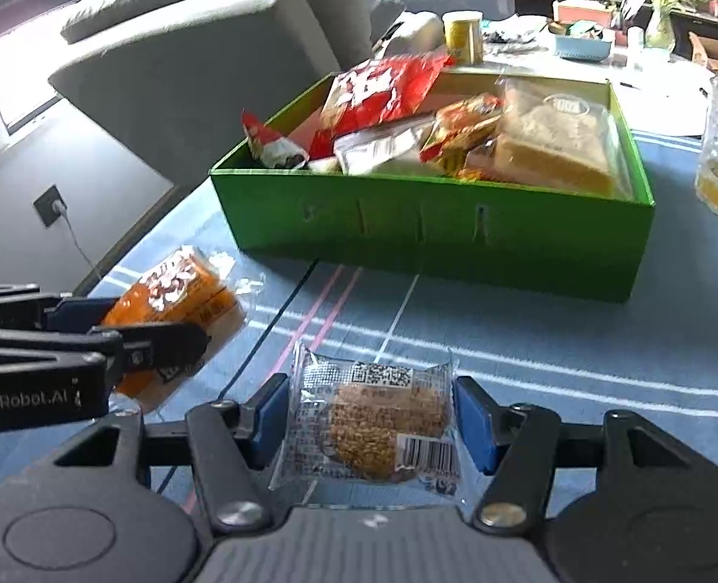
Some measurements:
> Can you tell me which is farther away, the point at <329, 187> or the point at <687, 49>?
the point at <687, 49>
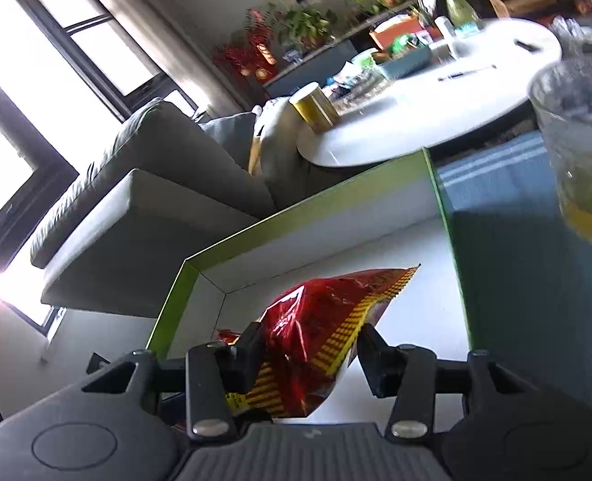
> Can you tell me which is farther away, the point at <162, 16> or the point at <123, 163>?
the point at <162, 16>
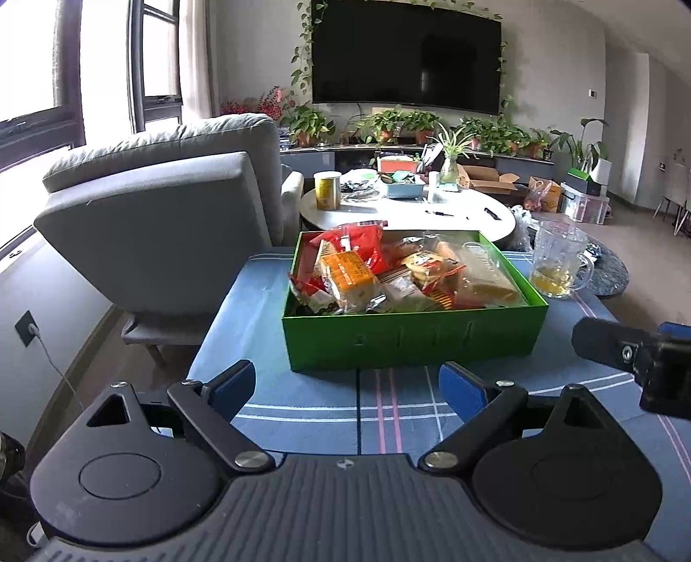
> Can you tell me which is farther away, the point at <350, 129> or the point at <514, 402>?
the point at <350, 129>
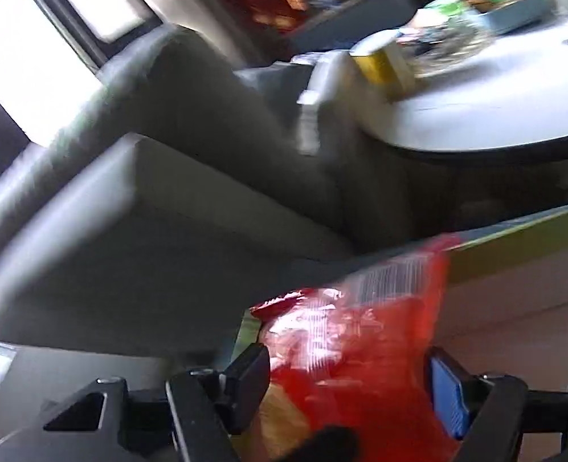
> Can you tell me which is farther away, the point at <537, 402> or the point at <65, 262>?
the point at <65, 262>
